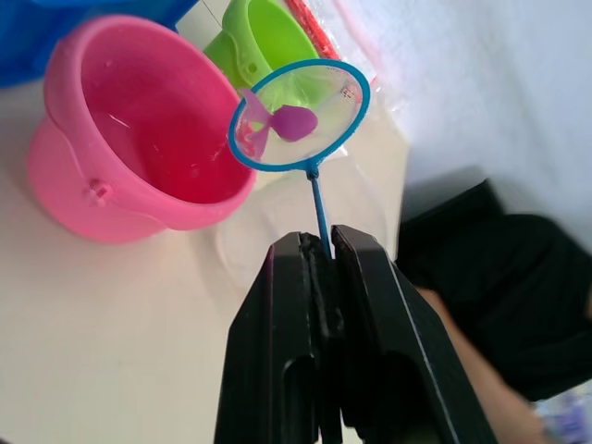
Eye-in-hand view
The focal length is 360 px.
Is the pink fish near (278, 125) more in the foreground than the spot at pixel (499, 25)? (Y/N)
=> Y
